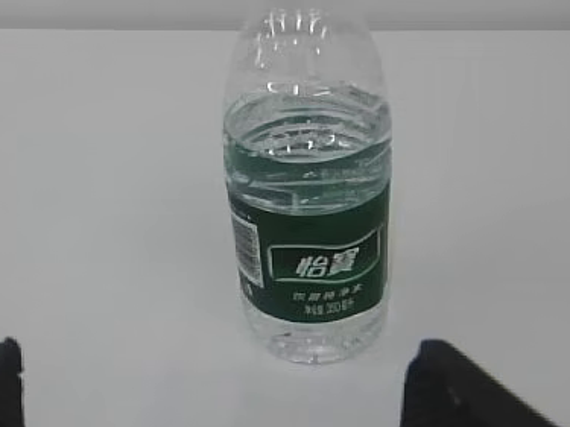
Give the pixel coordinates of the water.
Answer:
[309, 131]

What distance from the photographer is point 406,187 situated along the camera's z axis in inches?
16.19

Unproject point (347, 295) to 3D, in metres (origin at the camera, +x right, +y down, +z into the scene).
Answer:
(0.024, 0.032, 0.294)

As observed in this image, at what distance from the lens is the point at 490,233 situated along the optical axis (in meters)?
0.378

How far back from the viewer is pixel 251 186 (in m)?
0.266

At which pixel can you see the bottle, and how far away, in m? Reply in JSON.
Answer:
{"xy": [309, 169], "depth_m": 0.260}

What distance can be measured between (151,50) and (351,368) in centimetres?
33.8

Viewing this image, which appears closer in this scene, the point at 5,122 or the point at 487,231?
the point at 487,231

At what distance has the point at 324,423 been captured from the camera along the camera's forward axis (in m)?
0.293

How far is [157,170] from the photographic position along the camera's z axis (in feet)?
1.434

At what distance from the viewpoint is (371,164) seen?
0.269 metres

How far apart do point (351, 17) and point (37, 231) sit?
0.307 m

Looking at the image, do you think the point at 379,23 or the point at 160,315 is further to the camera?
the point at 379,23

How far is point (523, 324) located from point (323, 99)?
0.471 feet

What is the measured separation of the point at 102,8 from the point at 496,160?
35.6cm

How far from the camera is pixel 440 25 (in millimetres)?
579

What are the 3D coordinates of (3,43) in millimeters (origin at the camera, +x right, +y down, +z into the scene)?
(-229, -139, 590)

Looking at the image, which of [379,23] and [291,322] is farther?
[379,23]

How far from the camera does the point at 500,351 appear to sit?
12.54 inches
